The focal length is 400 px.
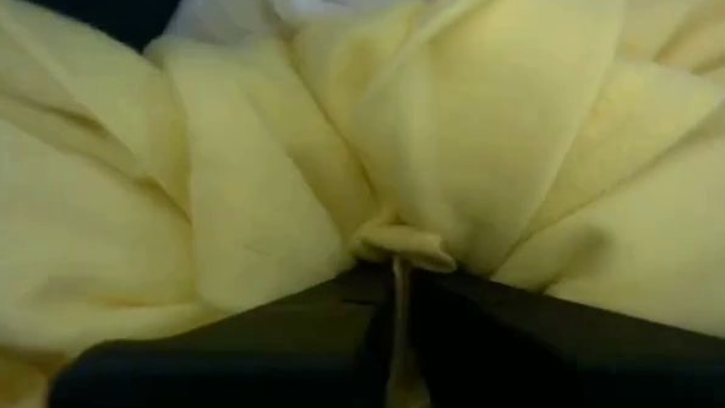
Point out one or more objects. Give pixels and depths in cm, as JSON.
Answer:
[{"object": "yellow cloth", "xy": [484, 132], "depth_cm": 8.9}]

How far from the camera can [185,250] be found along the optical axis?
3.71 inches

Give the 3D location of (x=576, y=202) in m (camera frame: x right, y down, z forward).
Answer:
(0.048, 0.000, 0.089)

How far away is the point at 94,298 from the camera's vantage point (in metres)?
0.09

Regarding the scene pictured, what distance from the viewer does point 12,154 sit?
96 mm

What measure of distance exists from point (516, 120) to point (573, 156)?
0.02m

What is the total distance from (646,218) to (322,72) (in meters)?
0.08

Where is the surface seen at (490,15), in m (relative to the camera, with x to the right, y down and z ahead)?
(0.028, -0.042, 0.088)

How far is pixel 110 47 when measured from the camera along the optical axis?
0.10m

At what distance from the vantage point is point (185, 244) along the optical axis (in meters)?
0.10

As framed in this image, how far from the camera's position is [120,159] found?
3.85 inches

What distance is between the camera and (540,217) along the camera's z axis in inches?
3.54

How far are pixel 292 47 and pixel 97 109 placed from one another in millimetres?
50

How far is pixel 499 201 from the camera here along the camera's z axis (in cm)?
8.9
